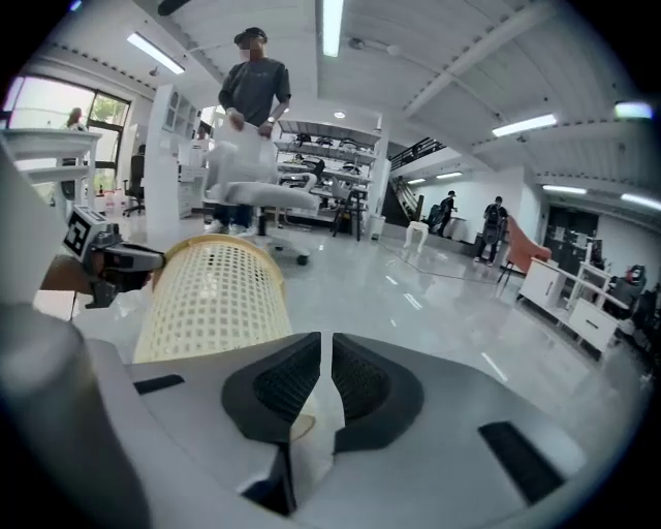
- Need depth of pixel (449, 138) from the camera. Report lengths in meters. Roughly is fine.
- 2.66 m
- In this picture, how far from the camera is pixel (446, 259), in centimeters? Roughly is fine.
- 200 cm
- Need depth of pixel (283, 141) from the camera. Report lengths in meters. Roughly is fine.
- 2.25 m
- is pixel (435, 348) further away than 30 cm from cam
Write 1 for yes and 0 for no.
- 1
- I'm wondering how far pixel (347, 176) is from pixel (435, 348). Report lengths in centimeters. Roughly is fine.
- 273 cm
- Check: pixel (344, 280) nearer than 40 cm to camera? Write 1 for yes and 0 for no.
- 0
